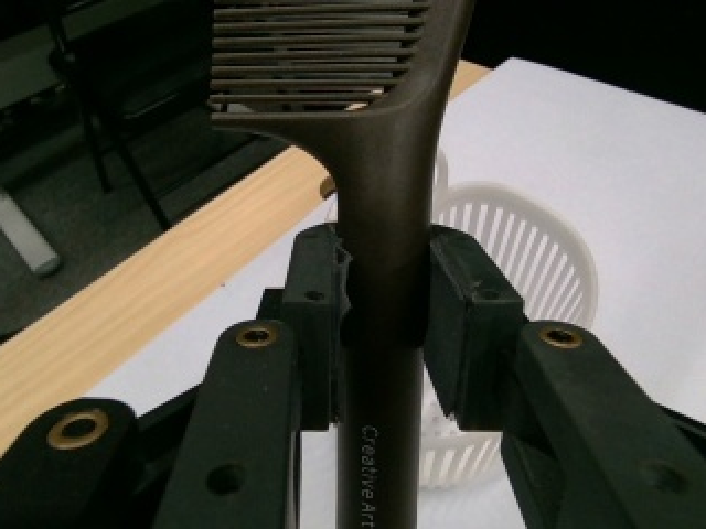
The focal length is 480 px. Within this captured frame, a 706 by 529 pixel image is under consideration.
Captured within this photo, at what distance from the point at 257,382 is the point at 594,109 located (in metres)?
0.47

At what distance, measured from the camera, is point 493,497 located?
237 mm

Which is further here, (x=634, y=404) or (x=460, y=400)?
(x=460, y=400)

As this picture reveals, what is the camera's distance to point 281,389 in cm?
6.3

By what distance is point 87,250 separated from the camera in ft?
4.23

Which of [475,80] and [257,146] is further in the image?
[257,146]

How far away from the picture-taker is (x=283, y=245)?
0.36 meters

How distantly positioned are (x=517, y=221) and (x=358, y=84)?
0.563 feet

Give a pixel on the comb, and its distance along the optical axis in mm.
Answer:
[382, 274], 98 mm

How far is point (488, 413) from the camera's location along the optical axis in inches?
3.34

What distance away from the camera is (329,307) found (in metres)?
0.08

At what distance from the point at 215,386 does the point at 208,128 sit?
1.67 m

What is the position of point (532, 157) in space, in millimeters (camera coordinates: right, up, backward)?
(151, 90, -402)

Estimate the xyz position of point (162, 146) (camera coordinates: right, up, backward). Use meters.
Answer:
(-0.620, 0.383, -1.545)

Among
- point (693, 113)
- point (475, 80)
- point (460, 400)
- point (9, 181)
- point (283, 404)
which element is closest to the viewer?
point (283, 404)

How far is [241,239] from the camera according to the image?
1.290ft

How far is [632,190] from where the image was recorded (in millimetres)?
369

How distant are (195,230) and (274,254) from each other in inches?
3.72
